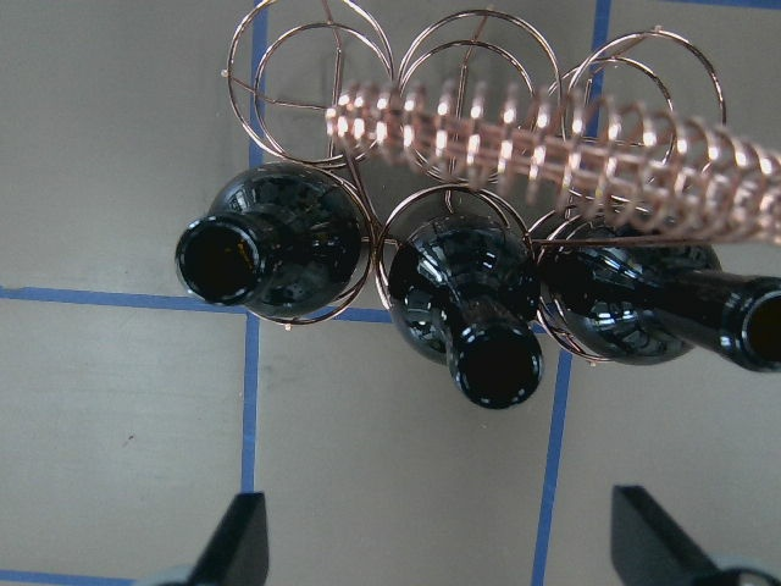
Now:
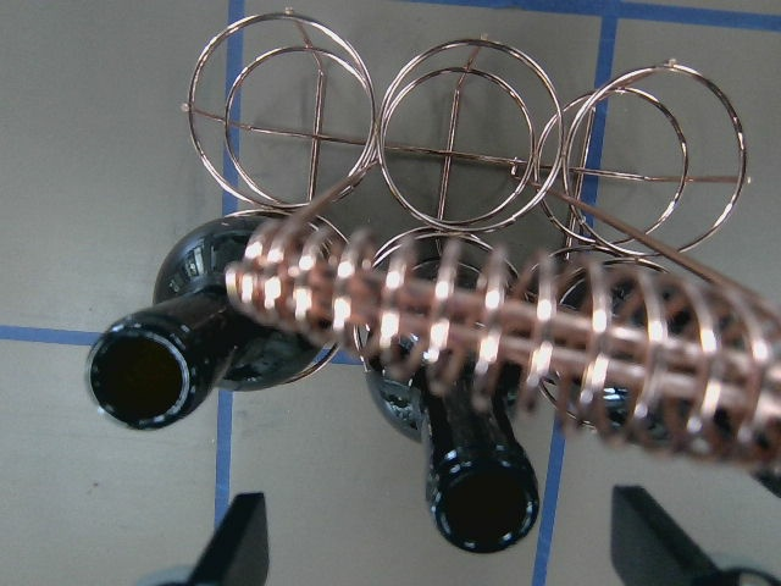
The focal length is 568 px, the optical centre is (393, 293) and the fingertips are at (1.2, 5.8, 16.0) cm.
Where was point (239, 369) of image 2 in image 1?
[277, 290]
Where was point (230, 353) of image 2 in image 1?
[274, 268]
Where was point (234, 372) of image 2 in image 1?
[273, 295]
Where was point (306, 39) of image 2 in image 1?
[328, 15]
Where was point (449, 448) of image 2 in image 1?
[465, 327]
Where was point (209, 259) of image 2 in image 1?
[251, 197]
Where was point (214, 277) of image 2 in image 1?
[258, 207]
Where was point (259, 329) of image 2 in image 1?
[298, 252]
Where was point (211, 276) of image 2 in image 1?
[256, 207]
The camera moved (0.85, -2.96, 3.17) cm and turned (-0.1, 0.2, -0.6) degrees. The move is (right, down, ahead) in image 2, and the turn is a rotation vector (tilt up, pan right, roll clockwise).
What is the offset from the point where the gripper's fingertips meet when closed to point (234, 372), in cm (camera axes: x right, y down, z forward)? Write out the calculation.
In image 1: (273, 295)
Lens distortion: small
Without the rotation = (273, 295) rotated by (0.1, -0.2, 0.6) degrees = (271, 293)
Parallax in y = 293 - 372 = -79 px
Pixels from centre = 293 - 293 = 0 px
Depth = (focal length × move down - pixels from centre × move ahead) / parallax = (568 × (-2.96) - 0 × 3.17) / (-79) = (-1681.28 - 0) / (-79) = -1681.28 / (-79) = 21.3 cm
Right of the camera = (x - centre x) × depth / focal length = (234 - 393) × 21.3 / 568 = -6.0 cm
Down from the camera = (y - centre y) × depth / focal length = (372 - 293) × 21.3 / 568 = 3.0 cm
From the fingertips = (right, down, depth) - fingertips = (-6.0, 3.0, 21.3) - (1.2, 5.8, 16.0) = (-7.2, -2.8, 5.3) cm
Would closing now pinch that exact spot? no
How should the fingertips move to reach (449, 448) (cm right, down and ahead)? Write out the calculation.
In image 1: (465, 327)
Lens distortion: small
Without the rotation = (465, 327) rotated by (0.1, -0.2, 0.6) degrees = (463, 327)
Parallax in y = 327 - 448 = -121 px
Pixels from centre = 327 - 293 = 34 px
Depth = (focal length × move down - pixels from centre × move ahead) / parallax = (568 × (-2.96) - 34 × 3.17) / (-121) = (-1681.28 - 107.78) / (-121) = -1789.06 / (-121) = 14.8 cm
Right of the camera = (x - centre x) × depth / focal length = (449 - 393) × 14.8 / 568 = 1.5 cm
Down from the camera = (y - centre y) × depth / focal length = (448 - 293) × 14.8 / 568 = 4.0 cm
From the fingertips = (right, down, depth) - fingertips = (1.5, 4.0, 14.8) - (1.2, 5.8, 16.0) = (0.3, -1.8, -1.2) cm
Would closing now pinch that exact spot? no
